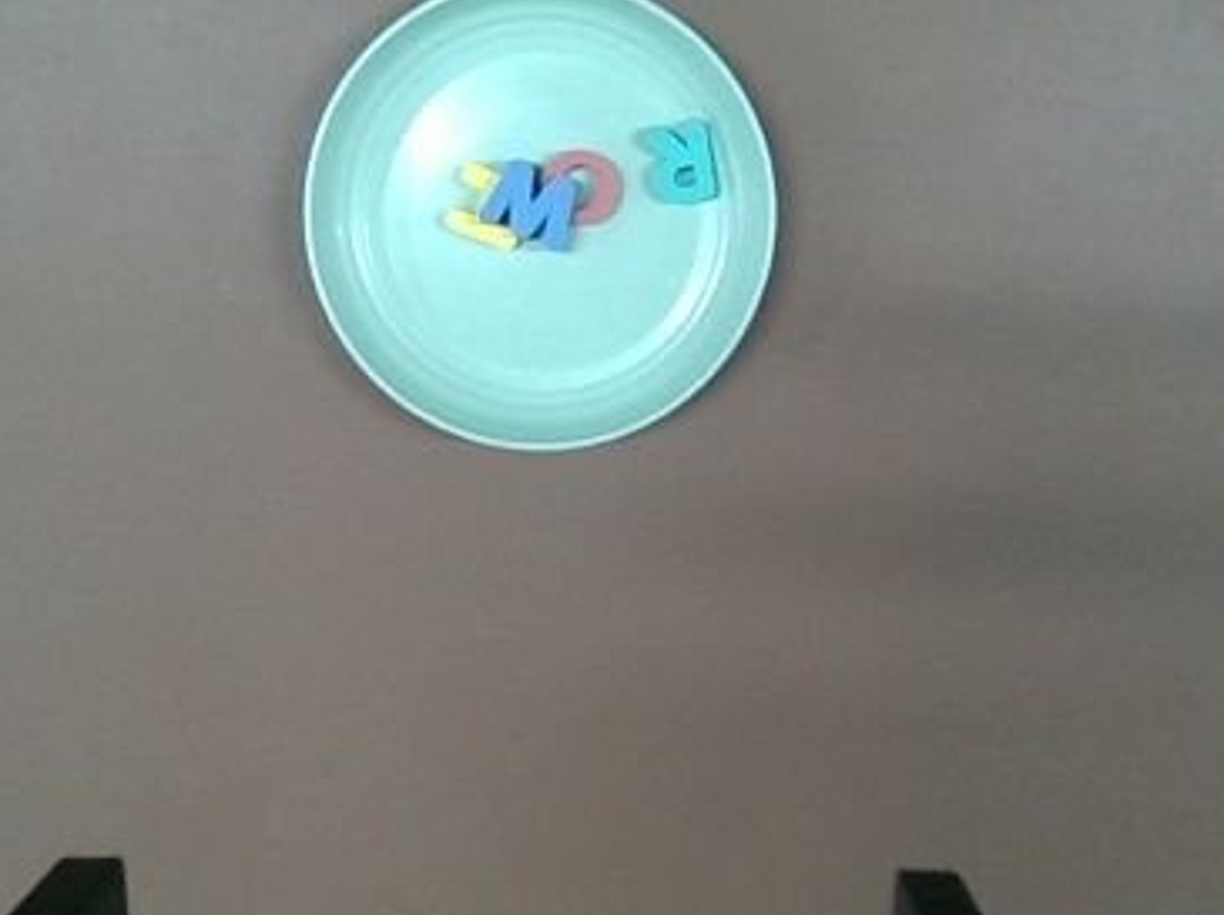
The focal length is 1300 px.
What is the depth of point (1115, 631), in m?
0.63
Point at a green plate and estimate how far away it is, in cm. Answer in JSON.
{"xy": [390, 283], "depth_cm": 56.9}
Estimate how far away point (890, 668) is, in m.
0.62
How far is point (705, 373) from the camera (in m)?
0.56
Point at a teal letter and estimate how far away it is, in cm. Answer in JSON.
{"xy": [679, 165], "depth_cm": 56.0}
